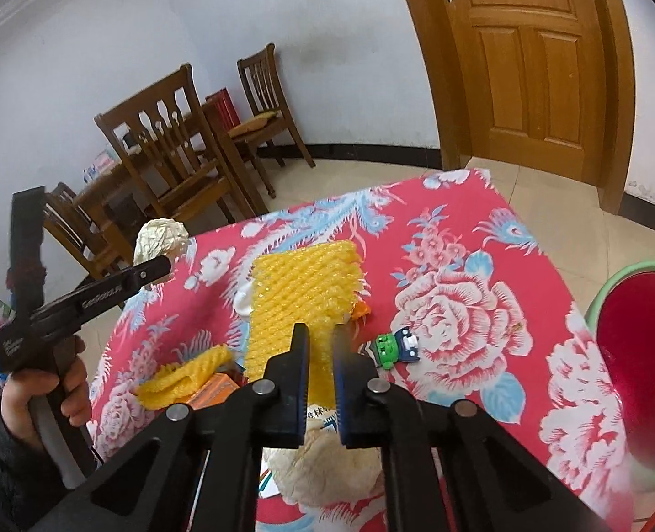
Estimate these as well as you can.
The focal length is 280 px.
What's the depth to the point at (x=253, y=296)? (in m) 0.173 meters.
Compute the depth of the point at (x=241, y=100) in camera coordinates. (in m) 1.896 meters.
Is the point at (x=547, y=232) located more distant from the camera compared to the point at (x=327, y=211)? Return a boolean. True
